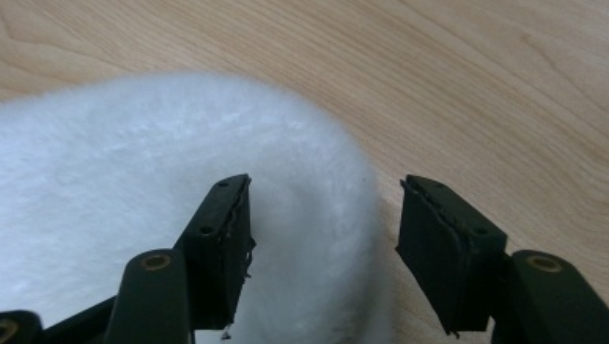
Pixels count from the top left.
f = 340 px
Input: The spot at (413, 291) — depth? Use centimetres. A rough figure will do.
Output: roughly 12 centimeters
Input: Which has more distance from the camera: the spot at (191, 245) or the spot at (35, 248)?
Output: the spot at (35, 248)
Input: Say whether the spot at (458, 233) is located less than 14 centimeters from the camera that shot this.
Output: yes
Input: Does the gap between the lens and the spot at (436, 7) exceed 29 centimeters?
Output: no
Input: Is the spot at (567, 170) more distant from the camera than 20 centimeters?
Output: no
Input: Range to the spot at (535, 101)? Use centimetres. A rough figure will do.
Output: roughly 14 centimeters
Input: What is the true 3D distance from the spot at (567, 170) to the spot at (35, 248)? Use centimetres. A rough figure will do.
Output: roughly 20 centimeters
